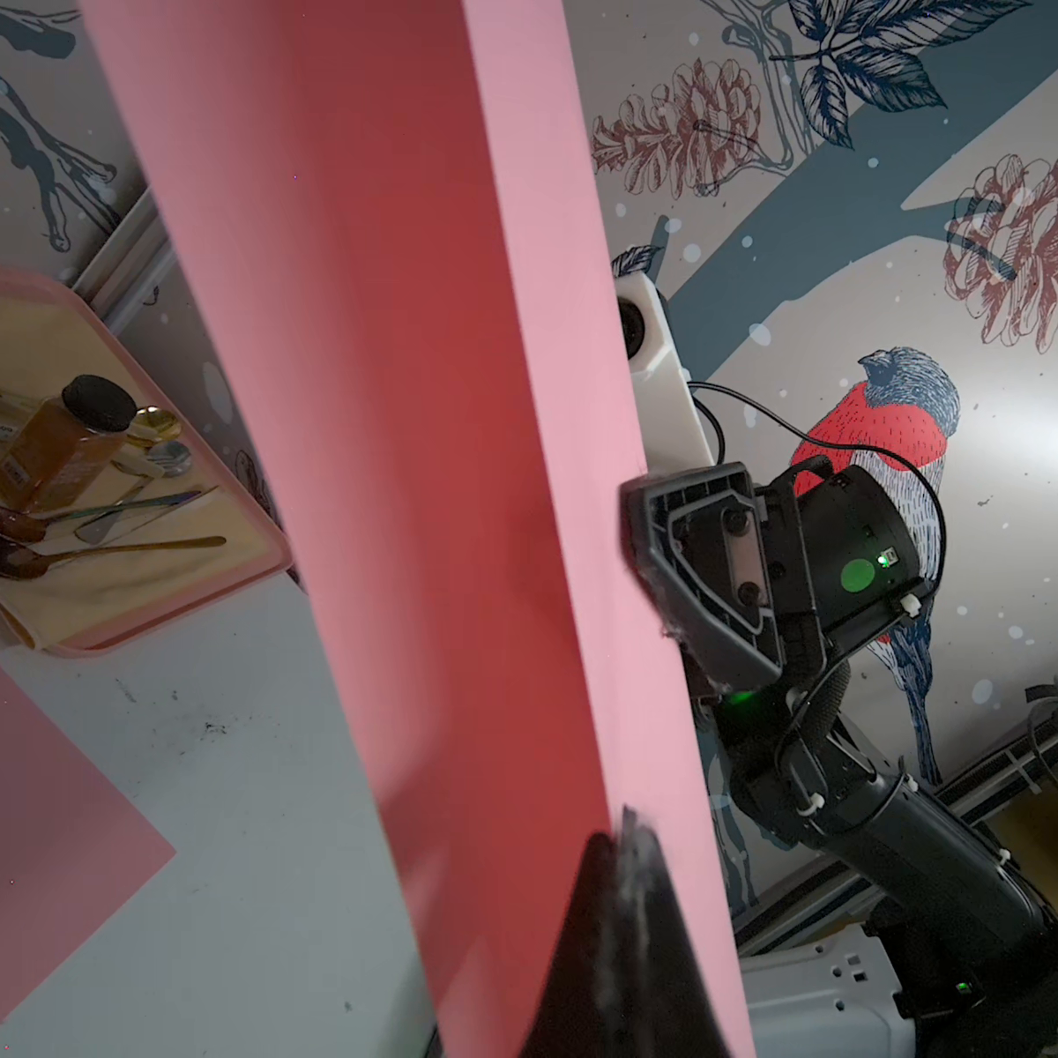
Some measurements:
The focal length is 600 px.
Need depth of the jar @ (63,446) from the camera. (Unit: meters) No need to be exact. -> 0.44 m, roughly.
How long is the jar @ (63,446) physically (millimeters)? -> Maybe 117 mm.
